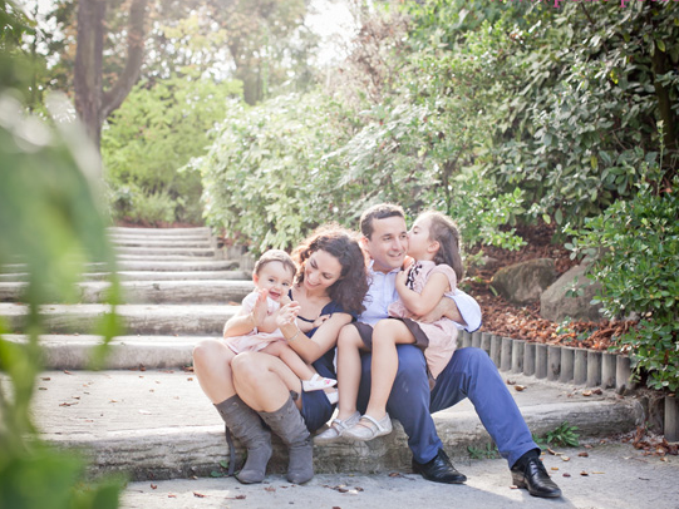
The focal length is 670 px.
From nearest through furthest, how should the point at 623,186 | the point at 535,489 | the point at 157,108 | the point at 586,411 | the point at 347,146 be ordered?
the point at 535,489, the point at 586,411, the point at 623,186, the point at 347,146, the point at 157,108

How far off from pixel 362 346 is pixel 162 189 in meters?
12.7

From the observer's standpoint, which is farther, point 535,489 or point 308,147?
point 308,147

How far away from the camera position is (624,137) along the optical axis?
5233 millimetres

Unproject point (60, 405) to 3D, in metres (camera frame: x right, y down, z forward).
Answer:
(-1.43, 0.78, 3.40)

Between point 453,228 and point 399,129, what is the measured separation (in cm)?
211

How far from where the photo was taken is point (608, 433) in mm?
3789

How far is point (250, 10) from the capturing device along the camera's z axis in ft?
66.9

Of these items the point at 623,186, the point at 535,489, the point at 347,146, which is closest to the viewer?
the point at 535,489

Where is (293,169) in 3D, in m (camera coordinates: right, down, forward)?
(-0.45, -0.82, 6.46)

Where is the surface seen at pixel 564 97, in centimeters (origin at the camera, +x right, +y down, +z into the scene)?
(164, -115, 493)

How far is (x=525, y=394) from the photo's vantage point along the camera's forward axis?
4270 millimetres

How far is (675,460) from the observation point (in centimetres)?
339

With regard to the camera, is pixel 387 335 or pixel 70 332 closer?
pixel 387 335

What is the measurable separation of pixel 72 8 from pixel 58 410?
42.5 feet

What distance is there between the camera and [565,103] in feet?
16.4

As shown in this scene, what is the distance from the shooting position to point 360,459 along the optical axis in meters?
3.08

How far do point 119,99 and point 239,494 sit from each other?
11.4 m

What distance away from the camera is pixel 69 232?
14.9 inches

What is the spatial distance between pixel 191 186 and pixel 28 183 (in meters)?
14.8

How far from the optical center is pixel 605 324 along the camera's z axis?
16.2 feet

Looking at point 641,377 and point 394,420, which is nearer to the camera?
point 394,420

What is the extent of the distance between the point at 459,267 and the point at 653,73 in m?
2.39
